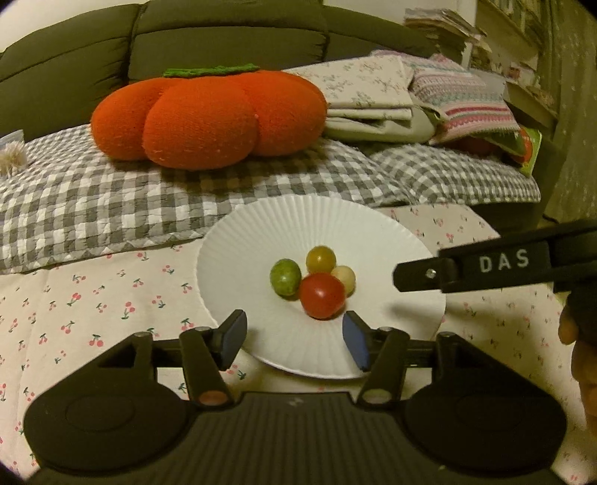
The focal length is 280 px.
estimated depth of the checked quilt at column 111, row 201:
25.7 cm
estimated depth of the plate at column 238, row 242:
25.1 cm
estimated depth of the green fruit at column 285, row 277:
22.7 cm
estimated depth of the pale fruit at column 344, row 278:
23.7 cm
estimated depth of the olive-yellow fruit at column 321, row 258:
24.9 cm
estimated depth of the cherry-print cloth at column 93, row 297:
21.2 cm
